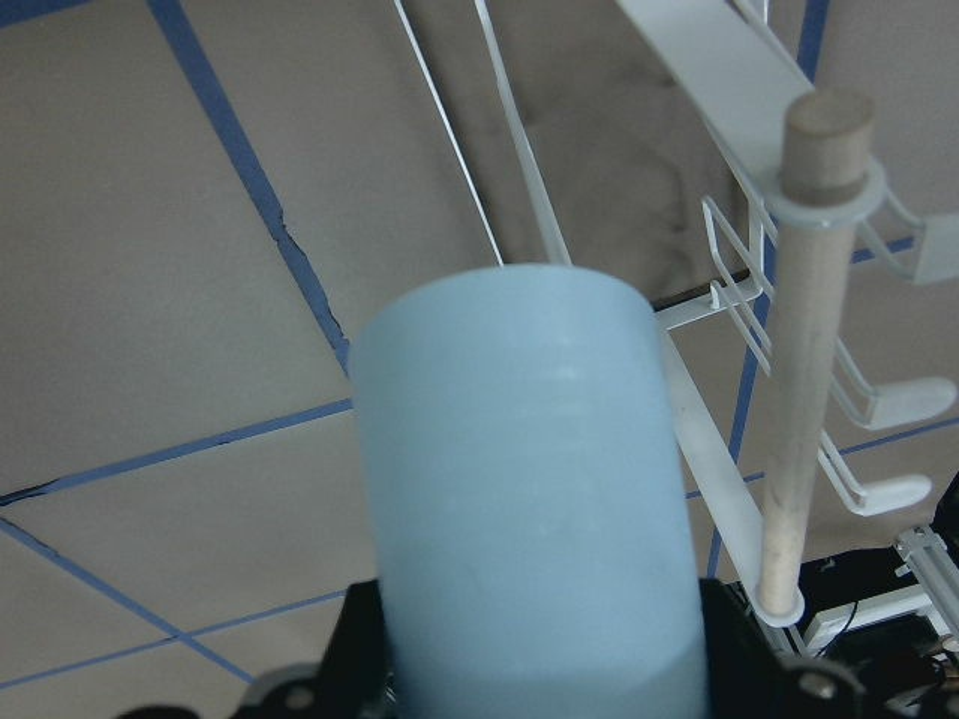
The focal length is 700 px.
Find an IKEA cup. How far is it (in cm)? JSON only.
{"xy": [525, 493], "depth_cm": 12.0}
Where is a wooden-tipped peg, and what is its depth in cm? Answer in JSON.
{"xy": [803, 345], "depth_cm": 14.8}
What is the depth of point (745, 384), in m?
0.472
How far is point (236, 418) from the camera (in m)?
0.397
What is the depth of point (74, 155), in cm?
26.5
